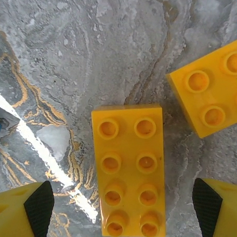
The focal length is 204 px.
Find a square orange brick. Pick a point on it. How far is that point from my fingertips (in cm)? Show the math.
Where the fingertips would meet: pixel (122, 189), depth ≈ 9.3 cm
Square orange brick: pixel (218, 94), depth ≈ 8.5 cm
Forward = object depth - fingertip depth = 8.5 - 9.3 = -0.8 cm
Right of the fingertips ≈ 4.0 cm
Down from the fingertips ≈ -4.3 cm
Total distance = sqrt(forward^2 + right^2 + down^2) = sqrt((-0.8)^2 + 4.0^2 + (-4.3)^2) = 5.9 cm
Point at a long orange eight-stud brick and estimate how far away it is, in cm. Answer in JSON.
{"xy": [130, 169], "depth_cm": 9.3}
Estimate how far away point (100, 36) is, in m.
0.105
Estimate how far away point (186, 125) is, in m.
0.107
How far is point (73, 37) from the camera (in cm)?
10.6
